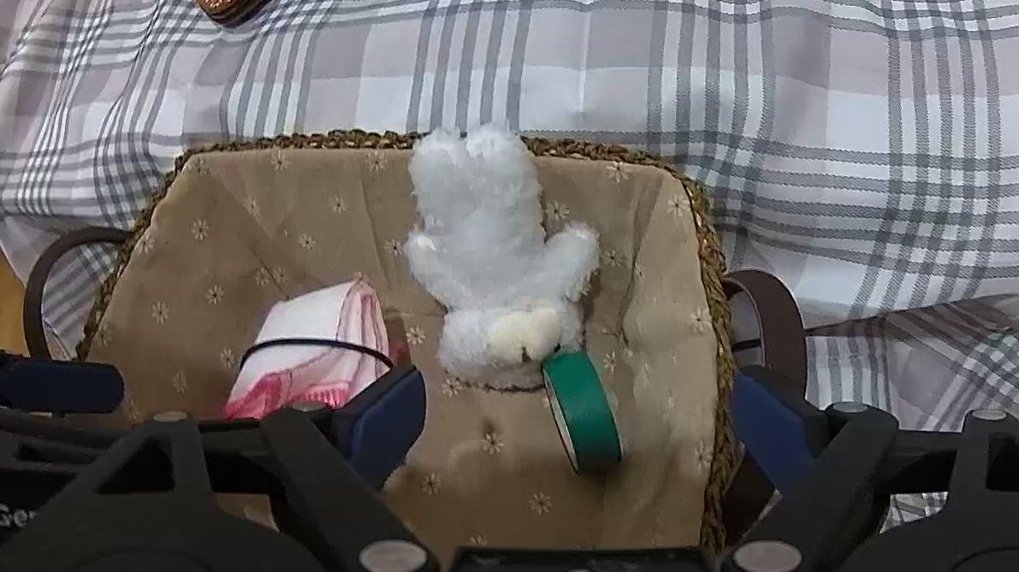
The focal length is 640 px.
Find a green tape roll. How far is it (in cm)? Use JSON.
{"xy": [584, 418], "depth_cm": 22.1}
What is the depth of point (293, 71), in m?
0.26
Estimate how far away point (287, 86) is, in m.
0.26
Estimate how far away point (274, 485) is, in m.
0.08
